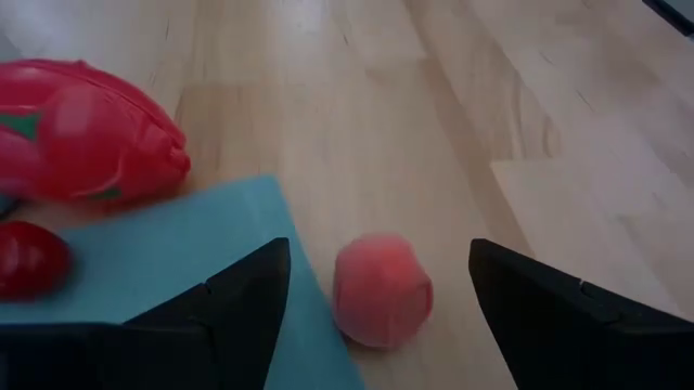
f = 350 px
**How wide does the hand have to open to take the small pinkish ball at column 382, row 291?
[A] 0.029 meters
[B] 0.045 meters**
[A]

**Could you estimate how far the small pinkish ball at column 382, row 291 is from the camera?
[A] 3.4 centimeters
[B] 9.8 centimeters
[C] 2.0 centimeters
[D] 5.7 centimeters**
[B]

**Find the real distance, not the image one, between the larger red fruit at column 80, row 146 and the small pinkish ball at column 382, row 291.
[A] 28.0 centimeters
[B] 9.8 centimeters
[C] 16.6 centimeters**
[B]

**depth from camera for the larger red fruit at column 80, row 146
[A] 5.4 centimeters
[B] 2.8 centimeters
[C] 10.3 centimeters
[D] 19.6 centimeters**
[C]

